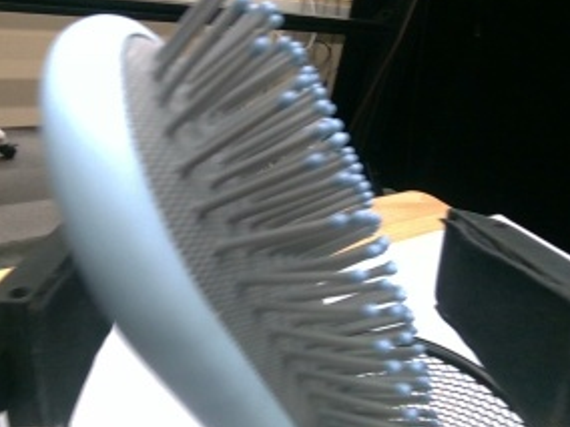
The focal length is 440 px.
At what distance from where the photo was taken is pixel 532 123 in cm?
122.1

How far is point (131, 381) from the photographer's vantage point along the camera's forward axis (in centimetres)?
23.4

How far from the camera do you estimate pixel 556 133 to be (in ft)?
3.869

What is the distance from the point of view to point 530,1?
1172 millimetres

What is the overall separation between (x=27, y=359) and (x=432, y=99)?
148.1cm

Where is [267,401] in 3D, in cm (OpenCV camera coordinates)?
(-0.2, 2.4, 5.6)

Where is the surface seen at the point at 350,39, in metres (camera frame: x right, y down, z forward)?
(0.177, -0.487, 1.241)

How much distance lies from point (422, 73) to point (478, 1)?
23.2 cm

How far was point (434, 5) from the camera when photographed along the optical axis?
1.234m

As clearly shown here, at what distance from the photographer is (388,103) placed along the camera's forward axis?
4.403 ft

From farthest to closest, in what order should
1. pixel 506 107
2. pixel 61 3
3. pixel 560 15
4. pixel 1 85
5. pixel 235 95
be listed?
pixel 506 107, pixel 560 15, pixel 1 85, pixel 61 3, pixel 235 95

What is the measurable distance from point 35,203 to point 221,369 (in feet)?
5.015

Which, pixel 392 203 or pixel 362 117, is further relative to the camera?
pixel 362 117

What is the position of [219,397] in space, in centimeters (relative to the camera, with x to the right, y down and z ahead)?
(-0.8, 2.3, 5.3)

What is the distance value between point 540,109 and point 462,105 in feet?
0.715

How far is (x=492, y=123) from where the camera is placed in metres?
1.306

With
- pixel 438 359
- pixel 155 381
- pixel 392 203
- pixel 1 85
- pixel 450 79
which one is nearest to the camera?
pixel 438 359

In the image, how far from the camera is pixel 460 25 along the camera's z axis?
4.292 feet

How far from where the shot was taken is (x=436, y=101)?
4.650 ft

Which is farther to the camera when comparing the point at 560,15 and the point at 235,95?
the point at 560,15

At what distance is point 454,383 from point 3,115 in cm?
126.8

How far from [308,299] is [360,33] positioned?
4.137 feet
